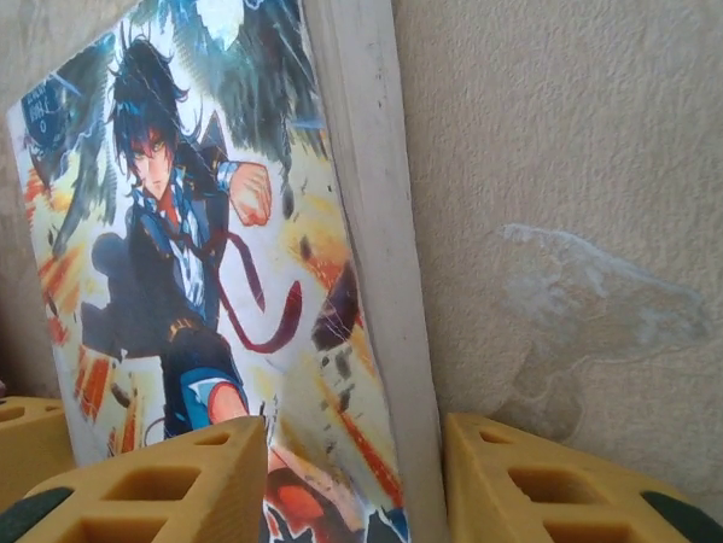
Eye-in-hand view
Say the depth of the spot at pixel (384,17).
Looks like 83 mm.
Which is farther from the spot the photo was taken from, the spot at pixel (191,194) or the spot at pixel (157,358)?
The spot at pixel (157,358) is further.
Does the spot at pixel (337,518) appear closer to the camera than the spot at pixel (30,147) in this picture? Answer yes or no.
yes
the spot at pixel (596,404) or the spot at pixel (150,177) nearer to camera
The closer one is the spot at pixel (596,404).
